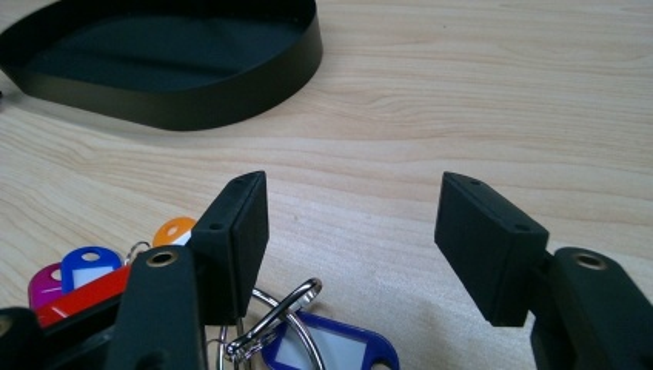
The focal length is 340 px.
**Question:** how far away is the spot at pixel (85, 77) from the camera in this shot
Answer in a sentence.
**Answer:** The spot at pixel (85, 77) lies at roughly 10.9 in from the camera.

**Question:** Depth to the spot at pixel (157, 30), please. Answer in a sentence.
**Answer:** Measured from the camera, the spot at pixel (157, 30) is 12.4 in away.

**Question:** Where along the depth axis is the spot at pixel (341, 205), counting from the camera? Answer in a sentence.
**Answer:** The distance from the camera to the spot at pixel (341, 205) is 6.2 in.

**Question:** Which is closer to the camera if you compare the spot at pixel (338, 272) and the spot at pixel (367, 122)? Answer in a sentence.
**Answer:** In the depth comparison of the spot at pixel (338, 272) and the spot at pixel (367, 122), the closer one is the spot at pixel (338, 272).

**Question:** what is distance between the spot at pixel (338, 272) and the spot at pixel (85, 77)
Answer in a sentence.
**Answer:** Going straight from the spot at pixel (338, 272) to the spot at pixel (85, 77) covers 10.9 in.

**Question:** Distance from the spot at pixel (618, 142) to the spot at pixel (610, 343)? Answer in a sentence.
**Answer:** The straight-line distance between the spot at pixel (610, 343) and the spot at pixel (618, 142) is 6.0 in.

